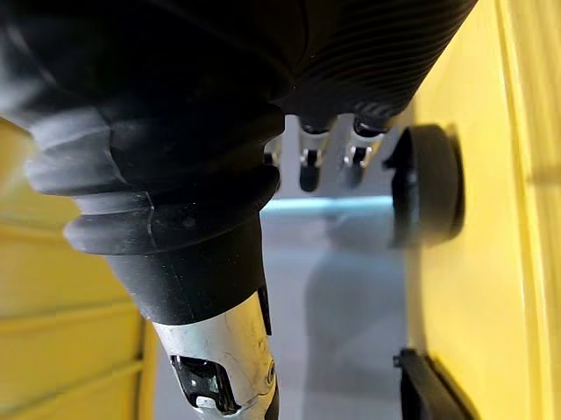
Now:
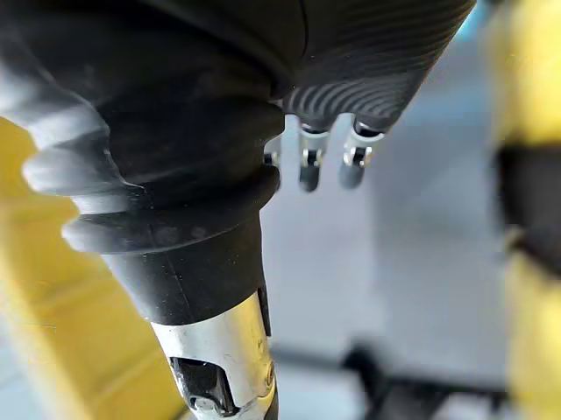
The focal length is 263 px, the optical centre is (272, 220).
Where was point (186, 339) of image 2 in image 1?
moved
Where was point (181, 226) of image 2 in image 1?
on the gripper
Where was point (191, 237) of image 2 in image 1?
on the gripper
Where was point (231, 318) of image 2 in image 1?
moved
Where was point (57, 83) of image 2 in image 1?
on the gripper
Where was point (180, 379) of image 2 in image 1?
on the gripper
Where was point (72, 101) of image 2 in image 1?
on the gripper
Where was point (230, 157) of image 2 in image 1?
on the gripper
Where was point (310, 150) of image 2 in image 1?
on the gripper
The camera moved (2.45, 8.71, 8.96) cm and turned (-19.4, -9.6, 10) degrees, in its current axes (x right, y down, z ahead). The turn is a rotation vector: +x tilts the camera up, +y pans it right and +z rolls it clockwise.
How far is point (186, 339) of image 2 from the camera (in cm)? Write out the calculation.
Match in image 1: it moved, so can't triangulate
Estimated depth ≈ 8.5 cm
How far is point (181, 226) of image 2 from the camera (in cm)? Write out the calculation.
Match in image 1: it moves with the camera, so can't triangulate
Estimated depth ≈ 6.1 cm
